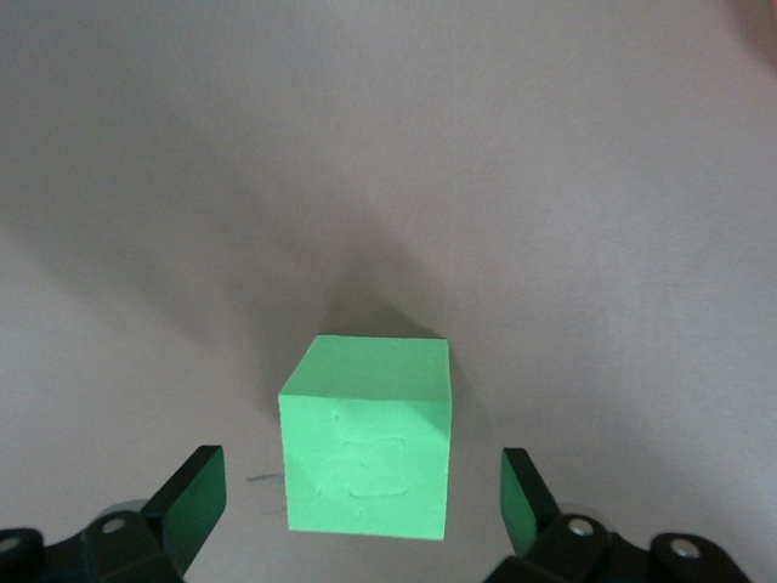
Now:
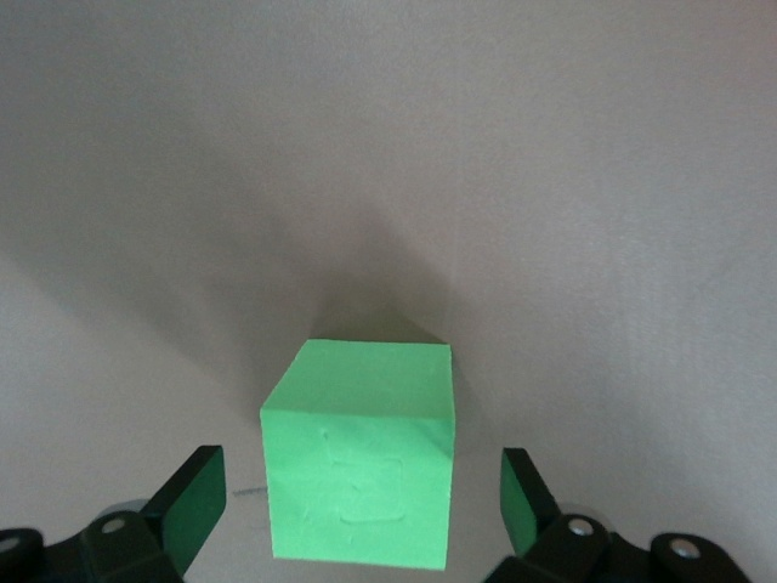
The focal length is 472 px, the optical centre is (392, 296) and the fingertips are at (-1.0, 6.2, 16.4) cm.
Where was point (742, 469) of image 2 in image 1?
[716, 453]
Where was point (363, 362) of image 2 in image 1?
[369, 354]
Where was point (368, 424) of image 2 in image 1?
[374, 407]
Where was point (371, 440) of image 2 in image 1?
[377, 421]
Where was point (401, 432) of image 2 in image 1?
[404, 414]
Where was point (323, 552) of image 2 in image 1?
[334, 524]
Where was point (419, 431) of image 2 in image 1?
[420, 413]
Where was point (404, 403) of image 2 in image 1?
[407, 389]
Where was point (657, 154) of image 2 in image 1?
[632, 166]
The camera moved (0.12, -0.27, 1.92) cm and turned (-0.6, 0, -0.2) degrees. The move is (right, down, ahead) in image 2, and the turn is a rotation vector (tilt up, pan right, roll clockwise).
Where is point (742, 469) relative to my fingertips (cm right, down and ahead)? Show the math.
In image 1: (716, 453)
Lens distortion: small
Corrected for the turn = (716, 453) rotated by (0.6, 0, 0.2) degrees = (714, 449)
Shift in x = 714 - 742 = -28 px
Pixels from centre = 714 - 392 = 322 px
Depth = (focal length · move right - pixels from centre · move ahead) / shift = (472 · 0.12 - 322 · 1.92) / (-28) = (56.64 - 618.24) / (-28) = -561.6 / (-28) = 20.1 cm
Right of the camera ≈ 15.1 cm
Down from the camera ≈ 7.4 cm
Offset = (right, down, depth) - fingertips = (15.1, 7.4, 20.1) - (-1.0, 6.2, 16.4) = (16.1, 1.2, 3.7) cm
Between the fingers? no
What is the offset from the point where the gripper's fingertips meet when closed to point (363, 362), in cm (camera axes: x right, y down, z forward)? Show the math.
In image 1: (369, 354)
Lens distortion: small
Corrected for the turn = (369, 354) rotated by (0.6, 0, 0.2) degrees = (369, 349)
Shift in y = 349 - 362 = -13 px
Pixels from centre = 349 - 296 = 53 px
Depth = (focal length · move down - pixels from centre · move ahead) / shift = (472 · (-0.27) - 53 · 1.92) / (-13) = (-127.44 - 101.76) / (-13) = -229.2 / (-13) = 17.6 cm
Right of the camera = (x - centre x) · depth / focal length = (363 - 392) · 17.6 / 472 = -1.1 cm
Down from the camera = (y - centre y) · depth / focal length = (362 - 296) · 17.6 / 472 = 2.5 cm
Offset = (right, down, depth) - fingertips = (-1.1, 2.5, 17.6) - (-1.0, 6.2, 16.4) = (-0.1, -3.7, 1.2) cm
Between the fingers? no
